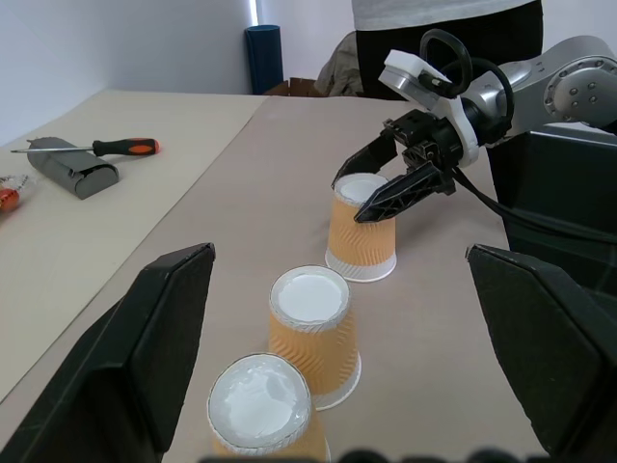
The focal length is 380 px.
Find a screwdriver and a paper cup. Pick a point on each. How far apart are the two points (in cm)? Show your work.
Screwdriver: at (131, 147), depth ≈ 56.5 cm
Paper cup: at (311, 313), depth ≈ 23.1 cm
Difference across the image ≈ 32.1 cm
Depth difference = 56.5 − 23.1 = 33.4 cm
Straight-line distance = √(difference across the image² + depth difference²) = √(32.1² + 33.4²) = 46.3 cm
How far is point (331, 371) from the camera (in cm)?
24.7
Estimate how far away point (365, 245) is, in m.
0.341
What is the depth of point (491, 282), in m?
0.089
